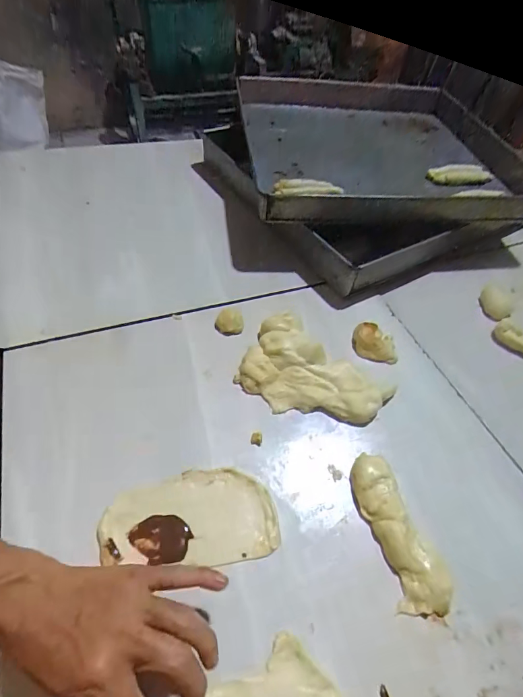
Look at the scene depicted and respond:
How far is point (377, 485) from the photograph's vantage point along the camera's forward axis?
377mm

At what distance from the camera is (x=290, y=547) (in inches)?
13.86

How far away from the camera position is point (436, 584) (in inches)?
13.04

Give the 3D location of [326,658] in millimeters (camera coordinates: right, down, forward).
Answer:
(51, 242, 304)

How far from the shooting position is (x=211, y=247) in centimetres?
68.5

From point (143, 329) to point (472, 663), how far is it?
0.48 meters

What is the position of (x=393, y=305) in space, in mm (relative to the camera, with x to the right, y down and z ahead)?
(205, -67, 604)

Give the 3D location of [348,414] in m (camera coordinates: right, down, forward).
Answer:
(0.097, 0.073, 0.435)

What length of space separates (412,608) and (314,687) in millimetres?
101

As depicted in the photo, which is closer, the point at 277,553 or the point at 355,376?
the point at 277,553

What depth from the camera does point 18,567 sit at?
0.28 metres

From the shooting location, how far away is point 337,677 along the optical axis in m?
0.30

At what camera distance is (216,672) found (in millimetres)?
293

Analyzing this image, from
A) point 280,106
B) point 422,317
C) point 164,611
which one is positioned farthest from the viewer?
point 280,106

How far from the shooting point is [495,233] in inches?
26.82

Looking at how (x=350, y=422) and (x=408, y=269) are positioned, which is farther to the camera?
(x=408, y=269)

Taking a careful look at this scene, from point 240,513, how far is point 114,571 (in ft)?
0.39

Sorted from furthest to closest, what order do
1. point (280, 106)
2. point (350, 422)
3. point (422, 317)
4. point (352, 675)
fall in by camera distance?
point (280, 106), point (422, 317), point (350, 422), point (352, 675)

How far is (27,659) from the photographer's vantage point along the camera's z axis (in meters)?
0.25

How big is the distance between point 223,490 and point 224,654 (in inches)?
4.93

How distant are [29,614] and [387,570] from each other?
0.28m

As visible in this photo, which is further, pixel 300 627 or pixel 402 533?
pixel 402 533

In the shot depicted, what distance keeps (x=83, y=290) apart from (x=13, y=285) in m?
0.12
